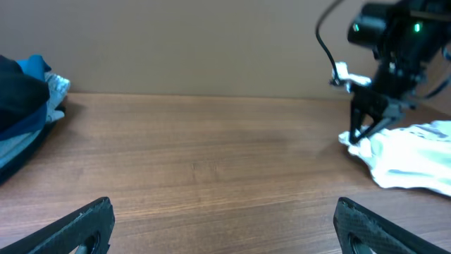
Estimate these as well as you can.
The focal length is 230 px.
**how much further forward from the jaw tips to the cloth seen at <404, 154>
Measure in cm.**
26.8 cm

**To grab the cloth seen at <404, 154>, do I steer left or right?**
Right

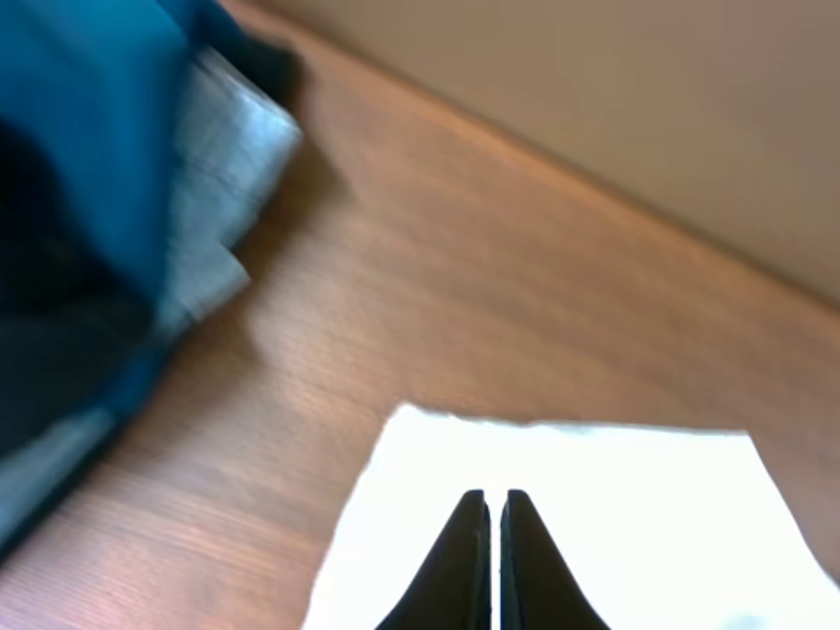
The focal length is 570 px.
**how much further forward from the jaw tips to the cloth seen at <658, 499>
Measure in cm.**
16.9 cm

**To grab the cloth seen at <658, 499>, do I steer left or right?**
Right

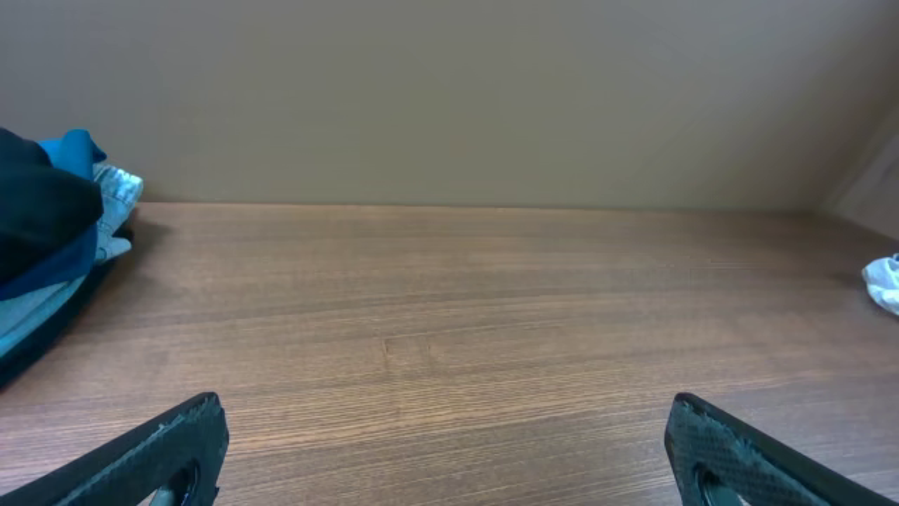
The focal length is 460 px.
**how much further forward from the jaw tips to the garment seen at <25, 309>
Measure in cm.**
19.8 cm

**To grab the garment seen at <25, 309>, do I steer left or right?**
Left

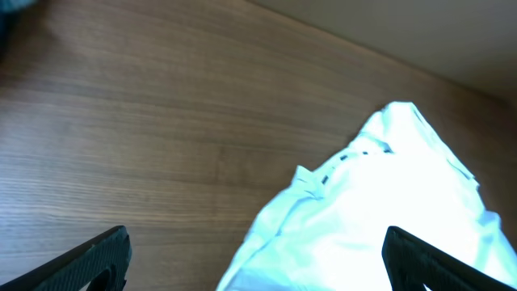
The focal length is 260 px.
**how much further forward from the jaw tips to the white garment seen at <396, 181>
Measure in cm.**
30.7 cm

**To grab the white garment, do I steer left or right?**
Right

